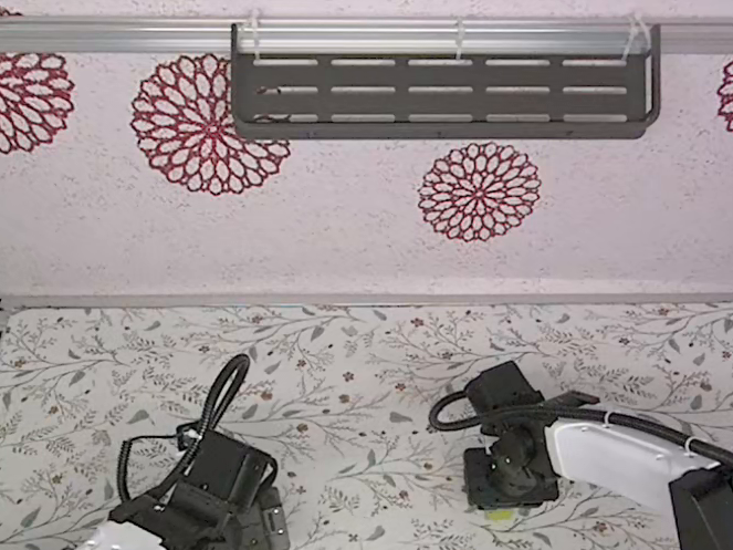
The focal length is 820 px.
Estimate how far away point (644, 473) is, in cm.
62.9
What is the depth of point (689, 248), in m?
1.227
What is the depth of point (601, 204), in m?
1.162
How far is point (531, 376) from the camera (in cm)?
114.9
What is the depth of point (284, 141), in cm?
108.4
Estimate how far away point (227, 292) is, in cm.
127.5
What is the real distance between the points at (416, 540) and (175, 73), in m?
0.638
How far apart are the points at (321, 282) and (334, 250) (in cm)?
5.8
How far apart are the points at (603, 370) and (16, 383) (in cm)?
82.3
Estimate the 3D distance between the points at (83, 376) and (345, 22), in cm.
58.3
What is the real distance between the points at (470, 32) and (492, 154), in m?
0.203
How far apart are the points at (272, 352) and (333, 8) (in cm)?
46.3
